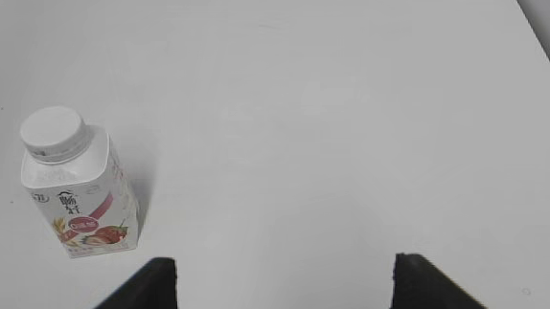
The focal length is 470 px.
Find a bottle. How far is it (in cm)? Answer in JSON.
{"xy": [81, 195], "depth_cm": 31.8}
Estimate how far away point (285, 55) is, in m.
0.542
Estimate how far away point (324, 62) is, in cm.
53.5
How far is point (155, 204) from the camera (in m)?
0.418
